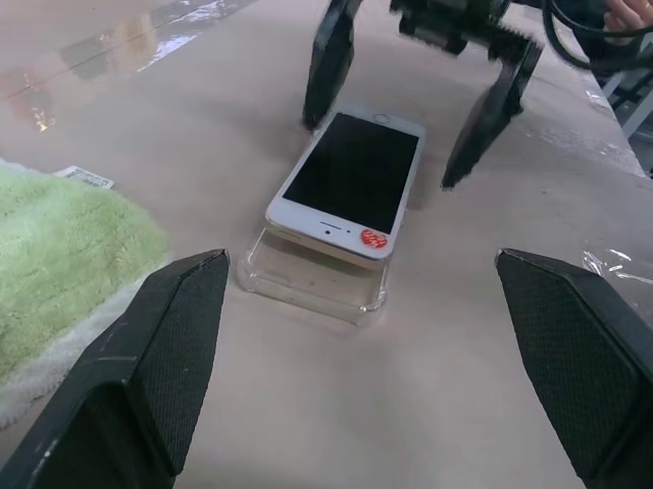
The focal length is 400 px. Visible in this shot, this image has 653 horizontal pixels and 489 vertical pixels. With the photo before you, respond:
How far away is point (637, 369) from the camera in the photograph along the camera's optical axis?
0.187ft

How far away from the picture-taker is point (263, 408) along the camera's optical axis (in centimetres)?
12.3

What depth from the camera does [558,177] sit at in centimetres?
25.0

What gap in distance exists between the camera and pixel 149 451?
62mm

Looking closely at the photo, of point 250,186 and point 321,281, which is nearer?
point 321,281

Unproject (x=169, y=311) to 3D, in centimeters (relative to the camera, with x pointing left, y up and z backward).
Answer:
(2.6, -1.1, -6.7)

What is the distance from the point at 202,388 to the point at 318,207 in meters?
0.105

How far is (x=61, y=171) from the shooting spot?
7.00 inches

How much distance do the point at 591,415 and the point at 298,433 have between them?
3.14 inches

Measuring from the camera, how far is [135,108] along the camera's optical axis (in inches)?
8.87

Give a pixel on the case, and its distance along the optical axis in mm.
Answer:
[313, 287], 160 mm

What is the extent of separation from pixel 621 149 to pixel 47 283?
0.364 meters

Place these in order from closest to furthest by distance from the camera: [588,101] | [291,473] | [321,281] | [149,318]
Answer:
[149,318] < [291,473] < [321,281] < [588,101]

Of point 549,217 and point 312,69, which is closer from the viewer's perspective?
point 312,69

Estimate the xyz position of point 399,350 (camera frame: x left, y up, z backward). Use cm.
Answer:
(-2.6, -3.8, -14.6)

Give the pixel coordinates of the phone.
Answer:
[352, 187]

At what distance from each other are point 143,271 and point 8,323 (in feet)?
0.134

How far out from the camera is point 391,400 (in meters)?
0.132

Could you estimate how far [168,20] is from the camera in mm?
312
